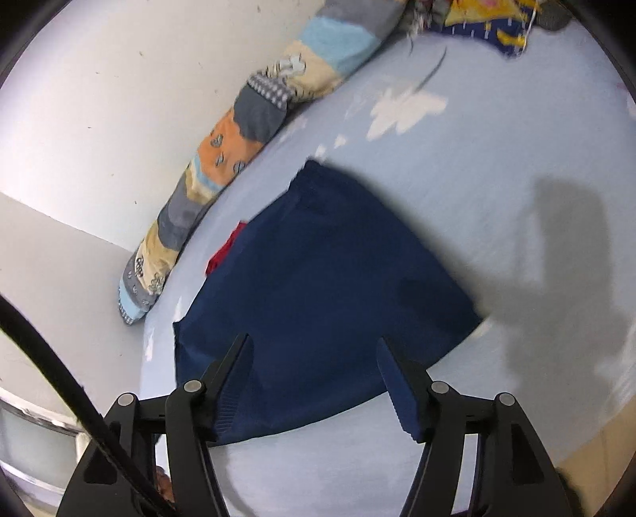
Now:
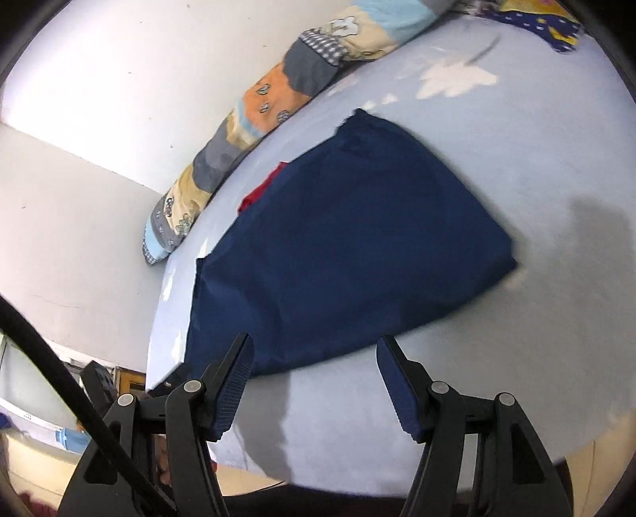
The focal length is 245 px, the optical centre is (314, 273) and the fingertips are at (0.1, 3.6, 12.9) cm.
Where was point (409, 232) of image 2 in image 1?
[371, 294]
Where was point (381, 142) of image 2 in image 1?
[335, 194]
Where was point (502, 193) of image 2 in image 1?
[460, 237]
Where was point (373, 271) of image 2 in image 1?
[341, 335]
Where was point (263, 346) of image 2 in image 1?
[249, 412]
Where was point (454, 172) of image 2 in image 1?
[411, 220]
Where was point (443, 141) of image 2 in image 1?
[396, 186]
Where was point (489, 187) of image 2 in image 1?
[446, 233]
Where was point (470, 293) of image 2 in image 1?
[439, 352]
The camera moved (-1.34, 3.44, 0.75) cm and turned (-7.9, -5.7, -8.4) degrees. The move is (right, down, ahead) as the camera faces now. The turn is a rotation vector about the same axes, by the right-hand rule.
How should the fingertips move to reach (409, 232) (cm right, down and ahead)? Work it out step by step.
In image 1: (371, 294)
Lens distortion: too large to triangulate
Depth by eye ≈ 20.3 cm
Right of the camera ≈ 8.4 cm
Down from the camera ≈ -3.6 cm
Offset = (right, down, depth) - fingertips = (8.4, -3.6, 20.3) - (0.1, 3.6, 12.9) = (8.3, -7.2, 7.4) cm
Is that point where the fingertips would close? no
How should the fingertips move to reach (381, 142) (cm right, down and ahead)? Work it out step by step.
In image 1: (335, 194)
Lens distortion: too large to triangulate
Depth by eye ≈ 26.8 cm
Right of the camera ≈ 8.5 cm
Down from the camera ≈ -16.6 cm
Offset = (right, down, depth) - fingertips = (8.5, -16.6, 26.8) - (0.1, 3.6, 12.9) = (8.4, -20.2, 13.9) cm
Is that point where the fingertips would close? no
